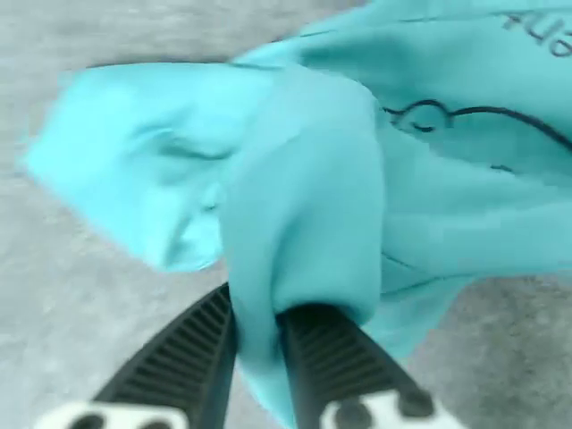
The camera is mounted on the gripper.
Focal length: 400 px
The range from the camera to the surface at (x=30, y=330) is 10 in.
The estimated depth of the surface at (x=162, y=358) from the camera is 4 in.
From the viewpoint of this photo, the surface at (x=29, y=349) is 10 in away.
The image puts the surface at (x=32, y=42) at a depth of 9 in.
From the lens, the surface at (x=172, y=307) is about 10 in away.
